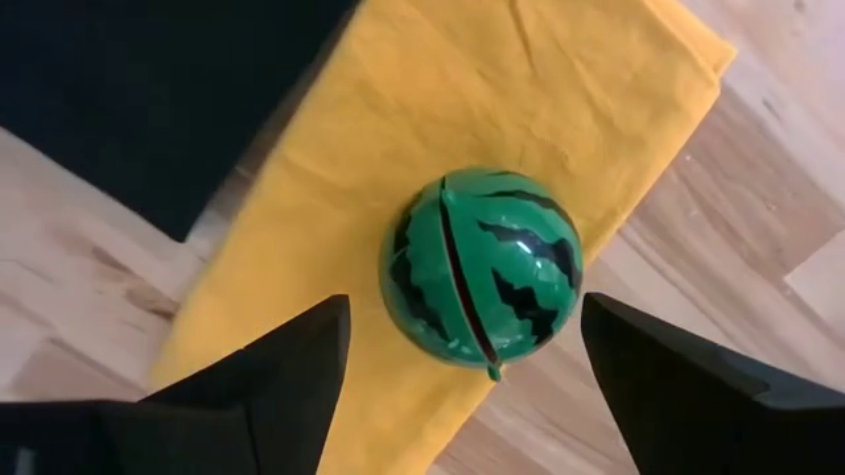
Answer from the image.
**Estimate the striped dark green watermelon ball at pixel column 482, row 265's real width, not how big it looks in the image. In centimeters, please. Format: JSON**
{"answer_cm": 5.6}

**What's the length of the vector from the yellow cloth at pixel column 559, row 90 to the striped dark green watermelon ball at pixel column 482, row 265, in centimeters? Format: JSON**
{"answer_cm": 7.5}

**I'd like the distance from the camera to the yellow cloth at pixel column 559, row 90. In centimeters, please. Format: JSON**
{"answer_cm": 14.7}

